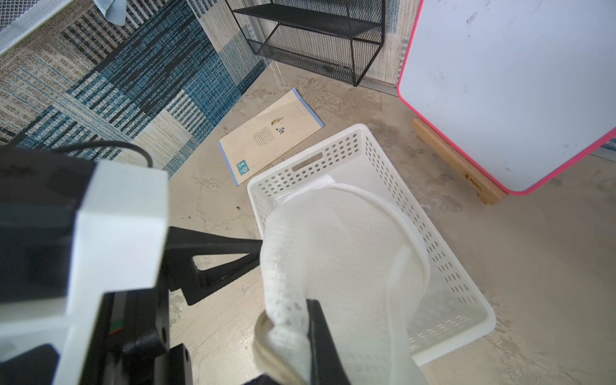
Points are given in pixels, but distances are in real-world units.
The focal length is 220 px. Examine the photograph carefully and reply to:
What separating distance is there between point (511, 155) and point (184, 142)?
761mm

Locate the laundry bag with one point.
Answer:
[332, 249]

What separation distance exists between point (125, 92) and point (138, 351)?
0.604 metres

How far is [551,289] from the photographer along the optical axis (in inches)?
12.46

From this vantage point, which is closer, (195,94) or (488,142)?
(488,142)

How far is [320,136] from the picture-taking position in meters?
0.537

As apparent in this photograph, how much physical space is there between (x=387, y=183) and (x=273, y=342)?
0.386 meters

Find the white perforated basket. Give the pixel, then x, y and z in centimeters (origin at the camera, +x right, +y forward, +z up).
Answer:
(449, 267), at (20.6, 30.6, -10.1)

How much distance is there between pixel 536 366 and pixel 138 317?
464 mm

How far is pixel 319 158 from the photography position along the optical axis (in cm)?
50.1

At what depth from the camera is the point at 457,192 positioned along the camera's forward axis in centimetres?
40.2

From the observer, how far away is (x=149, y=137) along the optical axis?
587 millimetres

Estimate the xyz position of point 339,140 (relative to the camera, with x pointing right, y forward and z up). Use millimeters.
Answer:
(68, 426, 92)

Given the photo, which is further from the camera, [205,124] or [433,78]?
[205,124]

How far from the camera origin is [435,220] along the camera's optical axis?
1.289ft

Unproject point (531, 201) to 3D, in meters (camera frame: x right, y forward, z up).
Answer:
(0.385, 0.367, -0.017)

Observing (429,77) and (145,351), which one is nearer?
(145,351)

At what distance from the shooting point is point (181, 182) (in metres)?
0.600

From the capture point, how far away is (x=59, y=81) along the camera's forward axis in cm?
42.2
